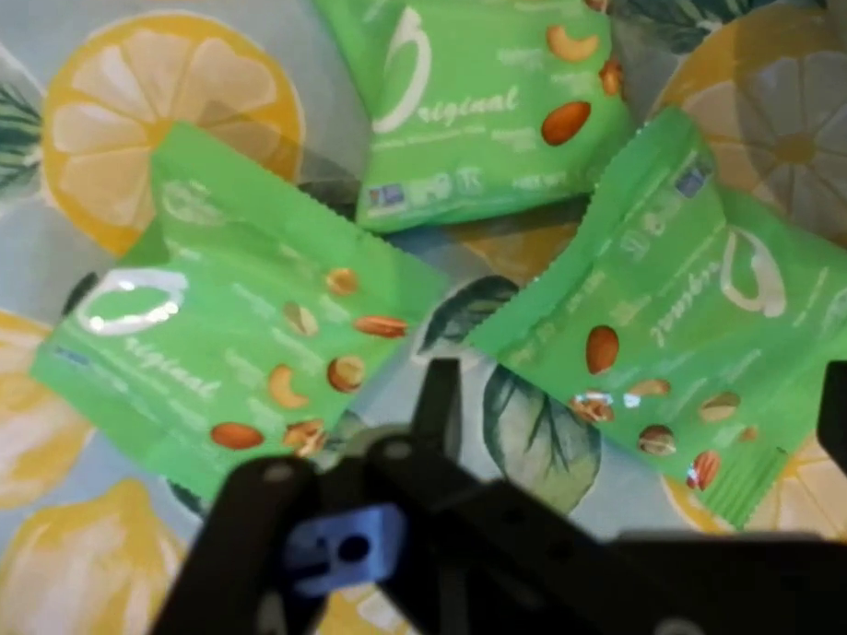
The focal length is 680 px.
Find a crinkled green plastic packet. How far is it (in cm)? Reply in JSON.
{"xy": [484, 66], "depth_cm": 17.8}
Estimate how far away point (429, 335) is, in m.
0.21
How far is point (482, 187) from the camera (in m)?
0.18
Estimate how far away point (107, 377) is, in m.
0.19
